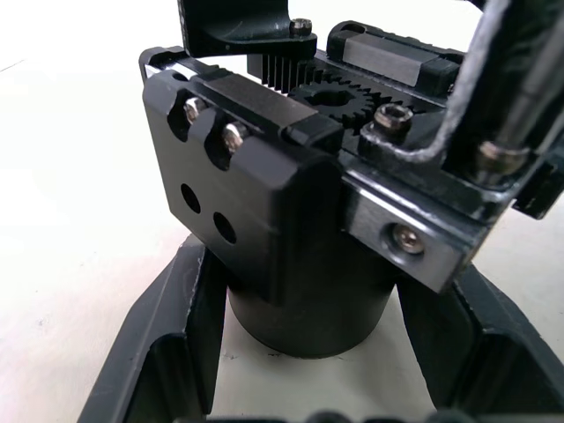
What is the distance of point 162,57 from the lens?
69 millimetres

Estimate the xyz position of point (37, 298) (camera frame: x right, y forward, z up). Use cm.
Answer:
(-7.2, 10.0, -2.6)

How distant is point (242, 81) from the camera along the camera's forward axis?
0.204 ft

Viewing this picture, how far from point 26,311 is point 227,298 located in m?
0.059

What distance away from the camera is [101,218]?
0.404ft

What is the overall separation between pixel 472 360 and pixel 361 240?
3.0cm

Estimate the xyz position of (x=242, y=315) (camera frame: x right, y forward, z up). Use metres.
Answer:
(-0.010, 0.085, -0.026)

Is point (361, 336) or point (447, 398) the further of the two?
point (361, 336)

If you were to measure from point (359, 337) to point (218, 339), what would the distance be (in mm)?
38

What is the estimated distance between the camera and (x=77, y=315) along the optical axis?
0.097 meters

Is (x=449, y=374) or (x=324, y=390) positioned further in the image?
(x=324, y=390)

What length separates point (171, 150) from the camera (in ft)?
0.207

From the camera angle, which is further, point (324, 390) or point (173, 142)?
point (324, 390)

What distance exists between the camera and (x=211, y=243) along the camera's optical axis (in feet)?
0.218

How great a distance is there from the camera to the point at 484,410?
0.205 feet

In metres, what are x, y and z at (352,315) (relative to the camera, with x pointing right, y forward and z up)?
(0.016, 0.080, -0.024)

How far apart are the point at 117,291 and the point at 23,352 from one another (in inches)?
1.03

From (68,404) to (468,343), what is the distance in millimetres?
88

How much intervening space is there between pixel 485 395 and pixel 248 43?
80mm

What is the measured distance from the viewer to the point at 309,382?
0.088 meters

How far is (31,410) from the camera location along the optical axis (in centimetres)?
7.9
